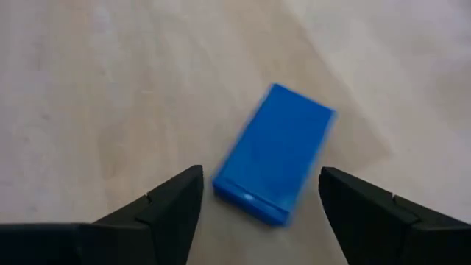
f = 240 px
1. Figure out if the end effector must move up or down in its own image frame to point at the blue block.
up
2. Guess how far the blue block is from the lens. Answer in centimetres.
10.4 cm
